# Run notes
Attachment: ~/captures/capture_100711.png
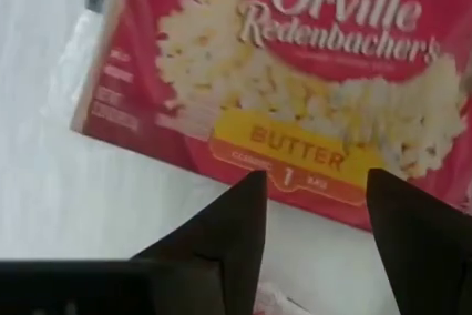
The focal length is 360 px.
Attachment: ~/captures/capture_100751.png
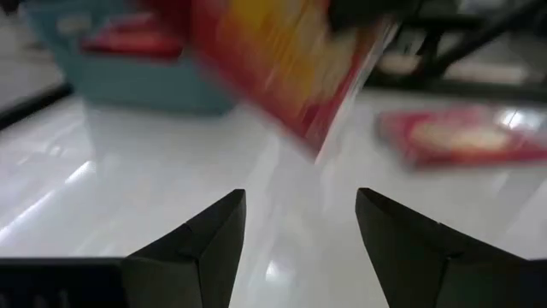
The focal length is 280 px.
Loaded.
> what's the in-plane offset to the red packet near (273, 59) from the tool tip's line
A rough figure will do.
1 centimetre left, 5 centimetres up
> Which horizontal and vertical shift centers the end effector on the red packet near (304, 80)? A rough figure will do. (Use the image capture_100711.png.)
0 centimetres left, 3 centimetres up
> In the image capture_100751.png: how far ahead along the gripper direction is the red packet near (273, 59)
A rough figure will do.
4 centimetres
